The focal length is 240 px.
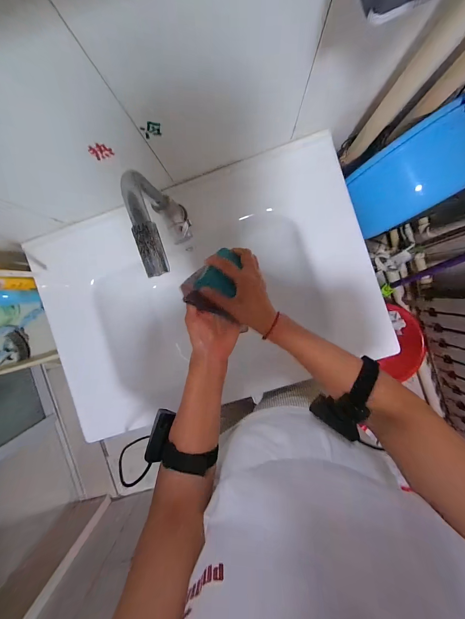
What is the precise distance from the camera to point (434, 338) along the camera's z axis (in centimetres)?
101.9

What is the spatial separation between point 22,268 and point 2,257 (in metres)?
0.05

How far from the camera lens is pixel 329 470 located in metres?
0.29

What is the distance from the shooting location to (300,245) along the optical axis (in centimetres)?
56.5

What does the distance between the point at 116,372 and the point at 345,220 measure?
608mm

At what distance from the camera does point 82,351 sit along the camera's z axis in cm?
53.6

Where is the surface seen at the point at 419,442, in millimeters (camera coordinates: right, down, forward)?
(197, 139, 261)

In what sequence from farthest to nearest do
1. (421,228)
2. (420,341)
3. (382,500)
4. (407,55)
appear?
(420,341) → (421,228) → (407,55) → (382,500)

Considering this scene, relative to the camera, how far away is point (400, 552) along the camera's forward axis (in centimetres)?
18.7

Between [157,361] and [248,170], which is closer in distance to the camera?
[248,170]

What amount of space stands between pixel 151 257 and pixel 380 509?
1.095ft

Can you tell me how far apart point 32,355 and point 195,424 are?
1.869 feet

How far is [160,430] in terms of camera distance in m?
0.37

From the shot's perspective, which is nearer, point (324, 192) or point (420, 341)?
point (324, 192)

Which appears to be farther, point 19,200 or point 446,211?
point 446,211

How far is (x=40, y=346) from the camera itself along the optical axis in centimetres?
64.9

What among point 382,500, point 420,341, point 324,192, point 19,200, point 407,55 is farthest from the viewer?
point 420,341

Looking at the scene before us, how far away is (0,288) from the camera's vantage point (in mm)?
458

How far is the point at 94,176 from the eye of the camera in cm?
47.2

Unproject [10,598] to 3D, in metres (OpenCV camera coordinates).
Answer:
(-0.933, 1.208, 1.043)

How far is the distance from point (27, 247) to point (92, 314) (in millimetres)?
195

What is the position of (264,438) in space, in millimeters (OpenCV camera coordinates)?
(49, 202, 387)

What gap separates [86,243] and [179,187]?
0.783 feet
